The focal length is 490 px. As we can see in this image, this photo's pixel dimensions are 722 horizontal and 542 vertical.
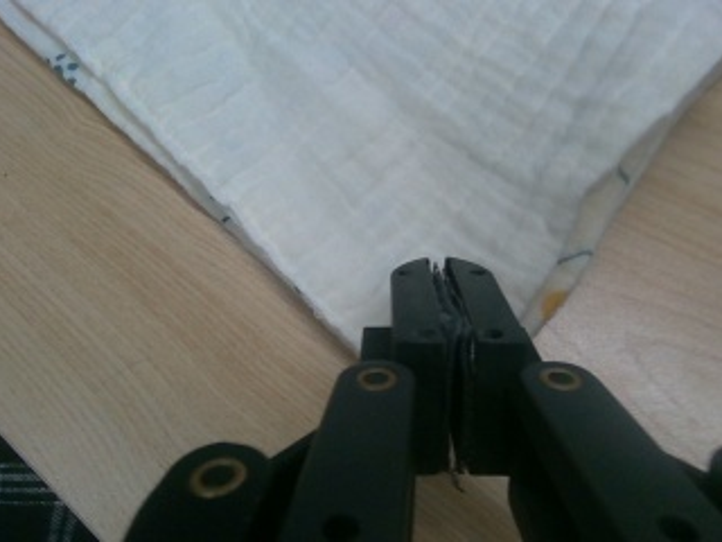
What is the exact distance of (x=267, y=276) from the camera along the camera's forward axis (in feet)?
0.446

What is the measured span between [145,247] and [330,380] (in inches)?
2.69

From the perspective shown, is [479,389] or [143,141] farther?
[143,141]

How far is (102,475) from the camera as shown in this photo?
125 millimetres

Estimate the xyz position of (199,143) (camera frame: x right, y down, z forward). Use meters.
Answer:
(-0.050, -0.040, 0.156)

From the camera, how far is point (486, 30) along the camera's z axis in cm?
15.2

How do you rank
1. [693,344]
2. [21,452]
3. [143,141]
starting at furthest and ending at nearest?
1. [143,141]
2. [21,452]
3. [693,344]

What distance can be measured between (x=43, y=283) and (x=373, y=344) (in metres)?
0.113

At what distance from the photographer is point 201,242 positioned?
0.143 metres

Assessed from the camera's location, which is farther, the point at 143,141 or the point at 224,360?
the point at 143,141

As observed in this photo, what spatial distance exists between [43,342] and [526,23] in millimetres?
170

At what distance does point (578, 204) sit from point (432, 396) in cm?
7.9

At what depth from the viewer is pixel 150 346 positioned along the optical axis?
0.135 meters

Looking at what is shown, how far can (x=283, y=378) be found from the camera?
12.5cm

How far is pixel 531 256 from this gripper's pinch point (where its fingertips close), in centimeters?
3.2

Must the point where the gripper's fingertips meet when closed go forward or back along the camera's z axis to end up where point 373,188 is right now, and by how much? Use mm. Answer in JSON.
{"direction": "forward", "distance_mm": 28}

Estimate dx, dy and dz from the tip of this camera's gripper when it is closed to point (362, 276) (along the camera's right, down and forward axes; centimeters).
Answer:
(-1.6, -0.5, 2.0)

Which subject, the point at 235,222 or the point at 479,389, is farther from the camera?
the point at 235,222

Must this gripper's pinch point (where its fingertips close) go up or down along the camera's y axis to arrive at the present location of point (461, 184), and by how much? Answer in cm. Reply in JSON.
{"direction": "up", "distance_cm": 3.1}

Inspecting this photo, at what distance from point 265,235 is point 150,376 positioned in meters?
0.047

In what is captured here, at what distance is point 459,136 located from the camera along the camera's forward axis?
0.460 ft

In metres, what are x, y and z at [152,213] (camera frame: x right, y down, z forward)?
(-0.062, -0.017, 0.150)

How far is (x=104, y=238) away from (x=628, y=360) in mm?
147

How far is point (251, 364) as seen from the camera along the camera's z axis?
0.128m

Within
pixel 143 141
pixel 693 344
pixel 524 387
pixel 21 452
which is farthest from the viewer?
pixel 143 141

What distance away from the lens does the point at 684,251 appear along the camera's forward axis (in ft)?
0.385

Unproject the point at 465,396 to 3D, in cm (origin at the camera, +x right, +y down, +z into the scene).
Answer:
(1.6, 1.9, 7.5)
